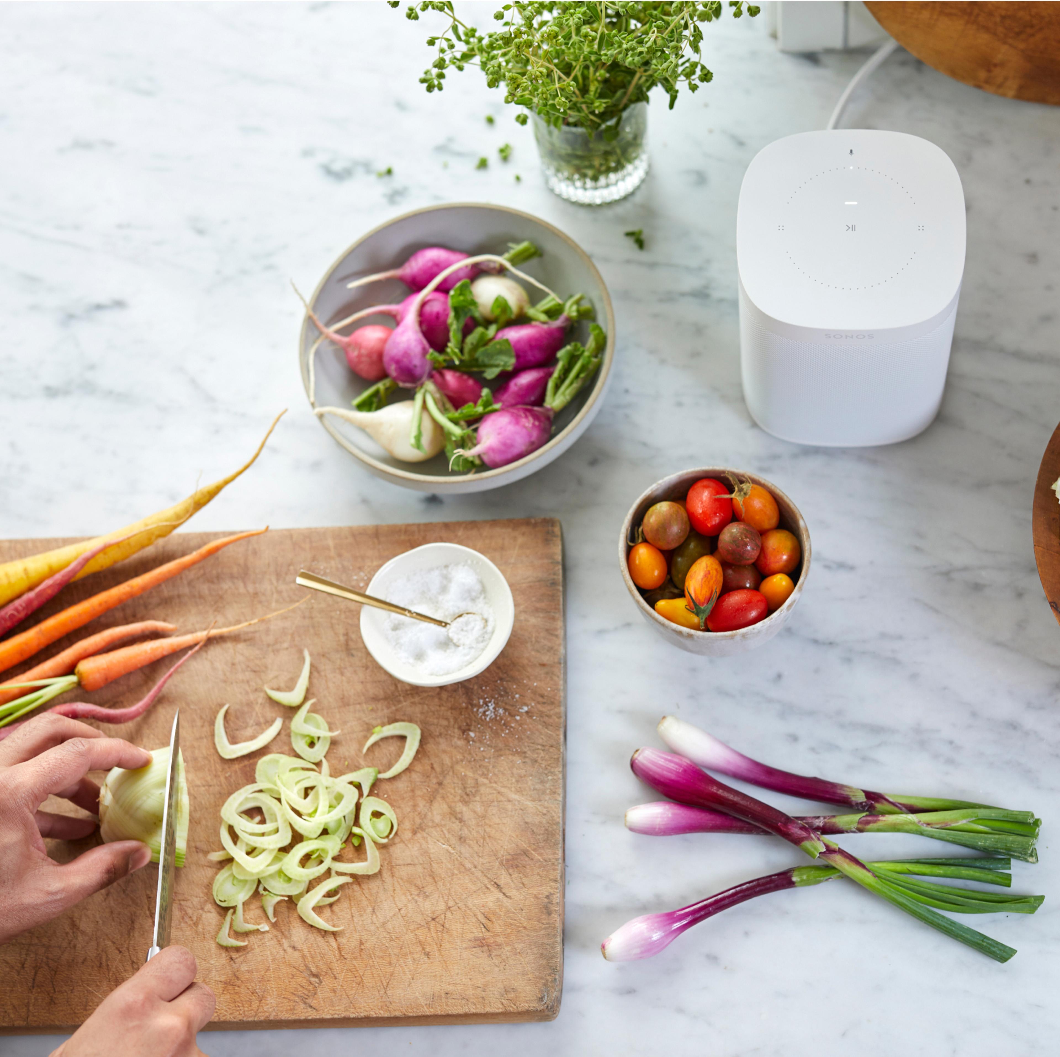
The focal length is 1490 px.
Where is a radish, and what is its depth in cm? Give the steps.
Position in the image: (444, 261)
Edge pixels: (347, 284), (537, 252)
Apparent span = sqrt((537 - 347)**2 + (284 - 252)**2) = 193 px
Physical span ~ 11.1 cm
Distance from the camera = focal length * physical span / apparent span = 1490 * 11.1 / 193 = 85.7 cm
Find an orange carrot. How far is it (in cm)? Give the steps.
Position in the image: (146, 654)
Edge pixels: (76, 675), (301, 603)
Apparent span = sqrt((301 - 76)**2 + (675 - 603)**2) = 236 px
Physical span ~ 12.9 cm
Distance from the camera = focal length * physical span / apparent span = 1490 * 12.9 / 236 = 81.4 cm
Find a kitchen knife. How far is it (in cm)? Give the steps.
Position in the image: (167, 848)
Edge pixels: (148, 961), (178, 708)
Apparent span = sqrt((178 - 148)**2 + (961 - 708)**2) = 255 px
Physical span ~ 12.7 cm
Distance from the camera = focal length * physical span / apparent span = 1490 * 12.7 / 255 = 74.2 cm
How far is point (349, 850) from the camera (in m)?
0.78
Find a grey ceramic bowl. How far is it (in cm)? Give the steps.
Position in the image: (466, 239)
Edge pixels: (320, 406), (581, 249)
Apparent span = sqrt((581 - 320)**2 + (406 - 249)**2) = 305 px
Physical span ~ 17.4 cm
Distance from the camera = focal length * physical span / apparent span = 1490 * 17.4 / 305 = 85.0 cm
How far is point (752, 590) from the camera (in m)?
0.75
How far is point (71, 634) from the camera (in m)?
0.85
